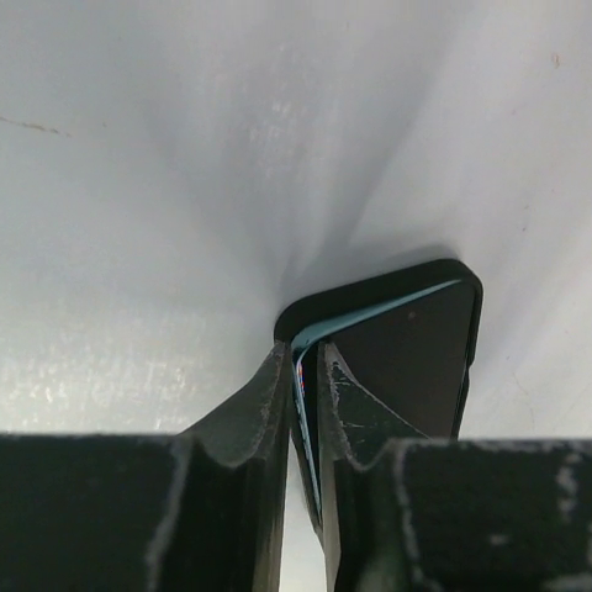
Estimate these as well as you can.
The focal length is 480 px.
The distance separating the phone from the fingertips is 4 centimetres.
